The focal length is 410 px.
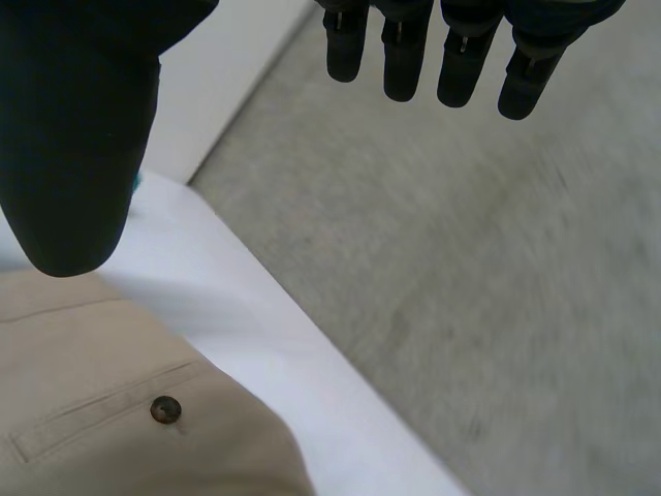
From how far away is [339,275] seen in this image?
73.1 centimetres

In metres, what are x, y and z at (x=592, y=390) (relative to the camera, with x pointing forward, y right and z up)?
(0.517, 0.341, -0.187)

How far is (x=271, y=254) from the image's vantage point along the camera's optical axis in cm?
81.6

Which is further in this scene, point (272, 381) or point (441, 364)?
point (441, 364)

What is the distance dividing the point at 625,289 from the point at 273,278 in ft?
1.832

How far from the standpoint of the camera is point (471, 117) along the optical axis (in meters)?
0.667

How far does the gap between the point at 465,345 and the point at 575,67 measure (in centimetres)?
44.7

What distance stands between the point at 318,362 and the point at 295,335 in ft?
0.184

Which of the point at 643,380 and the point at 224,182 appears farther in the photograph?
the point at 224,182

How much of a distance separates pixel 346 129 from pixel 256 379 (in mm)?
511

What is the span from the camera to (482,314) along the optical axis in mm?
600

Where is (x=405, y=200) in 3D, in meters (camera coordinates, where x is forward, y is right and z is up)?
(0.696, 0.134, 0.074)

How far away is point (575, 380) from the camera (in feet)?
1.732

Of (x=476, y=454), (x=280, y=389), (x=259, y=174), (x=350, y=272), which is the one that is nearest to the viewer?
(x=280, y=389)

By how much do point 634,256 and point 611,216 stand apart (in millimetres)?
60

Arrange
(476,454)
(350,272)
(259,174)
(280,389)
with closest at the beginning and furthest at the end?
(280,389) → (476,454) → (350,272) → (259,174)

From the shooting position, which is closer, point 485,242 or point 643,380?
point 643,380

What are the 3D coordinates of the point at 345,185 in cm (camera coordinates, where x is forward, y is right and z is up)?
(76.1, 3.5, 11.0)

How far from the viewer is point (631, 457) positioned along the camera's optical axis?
486mm

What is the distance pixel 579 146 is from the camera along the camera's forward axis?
22.81 inches

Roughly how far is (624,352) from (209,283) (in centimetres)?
55.5

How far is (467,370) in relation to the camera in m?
0.595

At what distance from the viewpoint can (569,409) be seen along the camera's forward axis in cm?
52.5
